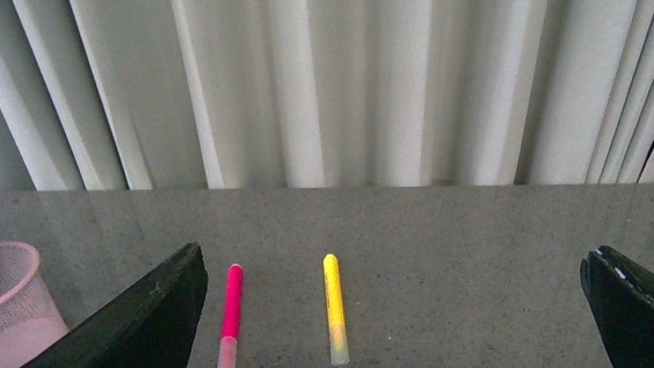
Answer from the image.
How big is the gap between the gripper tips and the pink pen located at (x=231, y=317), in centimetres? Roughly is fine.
Approximately 38 cm.
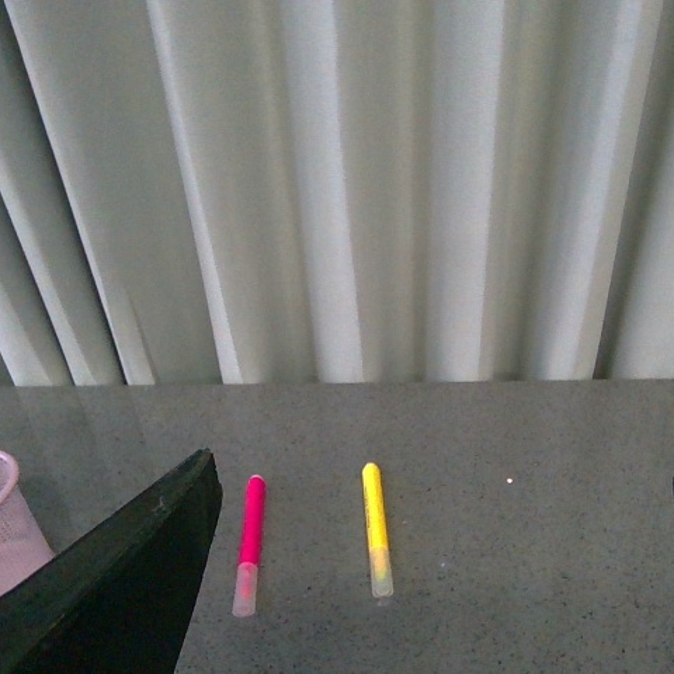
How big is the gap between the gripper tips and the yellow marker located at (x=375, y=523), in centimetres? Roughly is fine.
Approximately 38 cm.
